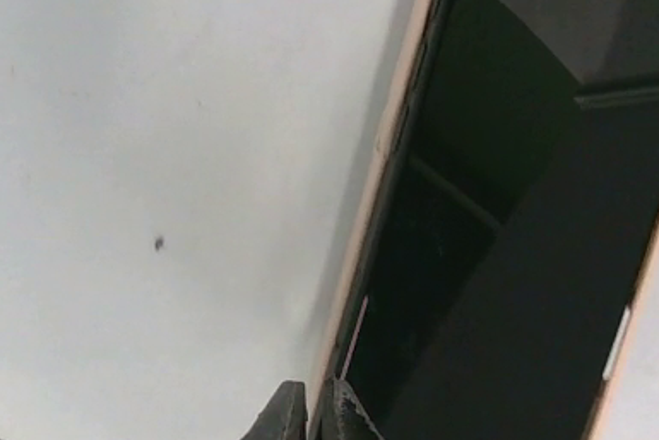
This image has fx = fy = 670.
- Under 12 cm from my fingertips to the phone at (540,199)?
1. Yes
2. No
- 1
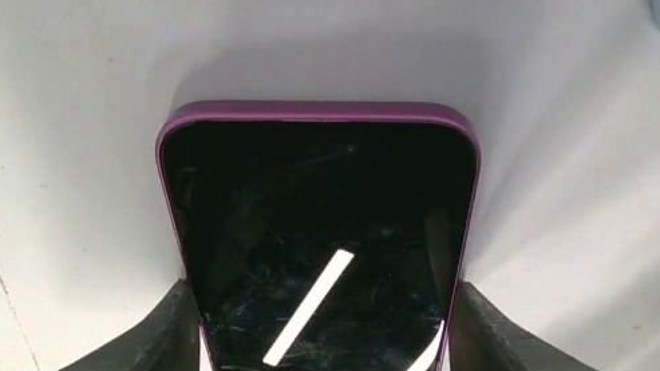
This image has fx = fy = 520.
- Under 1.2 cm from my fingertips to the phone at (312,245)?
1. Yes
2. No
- 2
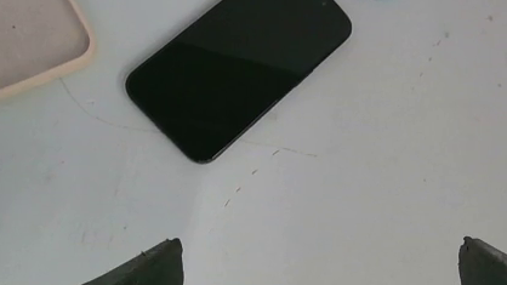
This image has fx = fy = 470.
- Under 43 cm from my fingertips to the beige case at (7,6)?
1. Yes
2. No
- 1
